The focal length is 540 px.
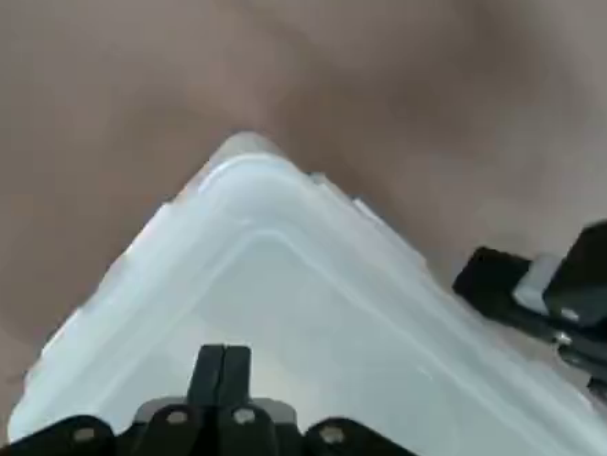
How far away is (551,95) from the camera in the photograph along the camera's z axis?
0.293 m

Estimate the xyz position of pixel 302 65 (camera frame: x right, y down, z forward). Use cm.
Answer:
(-0.1, -8.3, 27.0)

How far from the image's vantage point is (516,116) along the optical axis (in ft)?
0.966

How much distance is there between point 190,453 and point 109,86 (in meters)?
0.208

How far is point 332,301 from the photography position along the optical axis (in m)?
0.165

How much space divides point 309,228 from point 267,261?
0.61 inches

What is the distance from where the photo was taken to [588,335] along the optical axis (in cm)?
17.2

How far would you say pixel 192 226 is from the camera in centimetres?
16.2

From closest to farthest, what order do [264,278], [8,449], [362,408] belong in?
[8,449] < [264,278] < [362,408]

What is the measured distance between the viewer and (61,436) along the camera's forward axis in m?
0.099

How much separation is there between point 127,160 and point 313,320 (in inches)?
6.03

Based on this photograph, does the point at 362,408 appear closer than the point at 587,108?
Yes

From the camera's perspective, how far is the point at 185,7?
0.253 meters

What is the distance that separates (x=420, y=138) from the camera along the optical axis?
290 mm

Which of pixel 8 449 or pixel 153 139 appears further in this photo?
pixel 153 139

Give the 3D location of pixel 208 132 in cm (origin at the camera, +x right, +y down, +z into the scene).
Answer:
(-5.0, -4.9, 27.3)

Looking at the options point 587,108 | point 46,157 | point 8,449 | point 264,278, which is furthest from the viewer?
point 587,108

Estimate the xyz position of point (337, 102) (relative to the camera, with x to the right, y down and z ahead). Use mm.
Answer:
(18, -65, 278)

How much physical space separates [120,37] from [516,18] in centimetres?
20.2

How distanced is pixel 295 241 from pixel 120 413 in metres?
0.115

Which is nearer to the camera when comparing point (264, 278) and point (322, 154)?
point (264, 278)

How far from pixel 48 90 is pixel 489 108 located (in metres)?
0.229

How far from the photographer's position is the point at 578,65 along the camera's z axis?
290 mm
